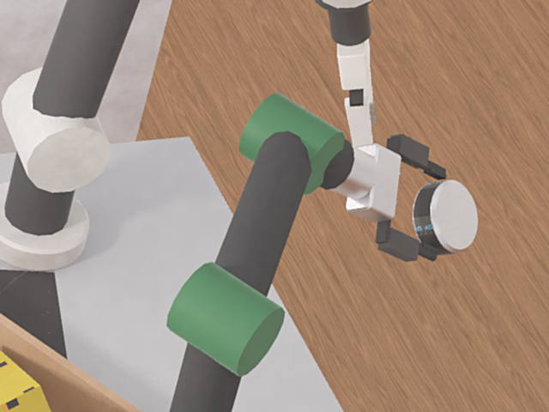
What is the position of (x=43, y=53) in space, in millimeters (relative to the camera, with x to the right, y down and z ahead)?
(-305, -201, 3310)

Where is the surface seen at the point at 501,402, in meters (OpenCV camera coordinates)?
(0.396, 0.344, 4.375)

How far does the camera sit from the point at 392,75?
16.492 ft

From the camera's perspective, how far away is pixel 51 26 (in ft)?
10.770

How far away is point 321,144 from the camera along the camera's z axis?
2.669m

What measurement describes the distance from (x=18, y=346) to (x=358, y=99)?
1.733 feet

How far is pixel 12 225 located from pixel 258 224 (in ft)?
1.943

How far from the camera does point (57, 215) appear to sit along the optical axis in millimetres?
3021

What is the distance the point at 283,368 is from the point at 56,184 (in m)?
0.351

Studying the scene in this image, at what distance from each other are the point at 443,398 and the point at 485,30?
112.8 cm

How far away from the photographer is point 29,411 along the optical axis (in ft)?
8.791

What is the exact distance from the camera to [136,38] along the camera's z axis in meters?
3.358

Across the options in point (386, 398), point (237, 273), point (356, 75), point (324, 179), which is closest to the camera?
point (237, 273)

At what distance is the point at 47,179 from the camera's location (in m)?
2.948

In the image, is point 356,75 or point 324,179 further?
point 356,75

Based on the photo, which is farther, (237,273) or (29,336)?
(29,336)

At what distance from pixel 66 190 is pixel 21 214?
0.078 metres

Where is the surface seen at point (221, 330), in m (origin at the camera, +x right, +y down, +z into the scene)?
(-0.050, 0.119, 2.392)

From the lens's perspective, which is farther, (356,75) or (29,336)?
(356,75)

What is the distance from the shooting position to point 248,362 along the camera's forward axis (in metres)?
2.421

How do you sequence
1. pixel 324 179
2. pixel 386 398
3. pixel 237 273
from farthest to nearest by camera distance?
pixel 386 398 → pixel 324 179 → pixel 237 273

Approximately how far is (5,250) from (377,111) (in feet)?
6.538

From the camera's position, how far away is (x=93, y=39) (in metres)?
2.848
